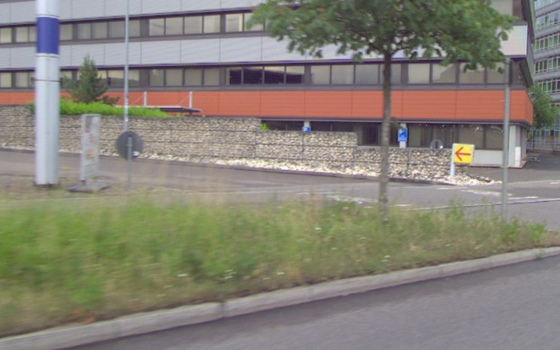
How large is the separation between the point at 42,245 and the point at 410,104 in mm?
37541

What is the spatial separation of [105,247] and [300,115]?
39.0 metres

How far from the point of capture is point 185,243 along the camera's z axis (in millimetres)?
6296

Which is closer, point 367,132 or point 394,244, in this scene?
point 394,244

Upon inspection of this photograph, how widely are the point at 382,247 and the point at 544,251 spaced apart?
113 inches

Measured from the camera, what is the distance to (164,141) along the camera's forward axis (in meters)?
25.8

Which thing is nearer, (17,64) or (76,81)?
(76,81)

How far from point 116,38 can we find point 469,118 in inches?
1161

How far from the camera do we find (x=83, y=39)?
173 feet

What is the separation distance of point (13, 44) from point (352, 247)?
5535cm

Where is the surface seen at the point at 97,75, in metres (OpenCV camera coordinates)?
(-14.20, -7.51, 47.67)

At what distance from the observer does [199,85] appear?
48404 millimetres

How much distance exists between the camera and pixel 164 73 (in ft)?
164

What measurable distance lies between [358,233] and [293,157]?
50.6 feet

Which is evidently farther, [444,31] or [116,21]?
[116,21]

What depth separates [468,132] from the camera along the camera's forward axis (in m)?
41.1

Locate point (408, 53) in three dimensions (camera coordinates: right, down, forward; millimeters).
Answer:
(2247, -2047, 10653)

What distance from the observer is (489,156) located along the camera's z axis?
40.3 meters

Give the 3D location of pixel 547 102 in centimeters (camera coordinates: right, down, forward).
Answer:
(2687, -697, 6112)

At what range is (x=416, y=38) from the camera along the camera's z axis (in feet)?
28.3

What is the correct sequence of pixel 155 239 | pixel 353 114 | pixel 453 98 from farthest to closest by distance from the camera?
pixel 353 114
pixel 453 98
pixel 155 239

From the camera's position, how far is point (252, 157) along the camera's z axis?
2421 cm

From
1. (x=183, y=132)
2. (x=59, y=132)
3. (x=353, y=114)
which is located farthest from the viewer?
(x=353, y=114)
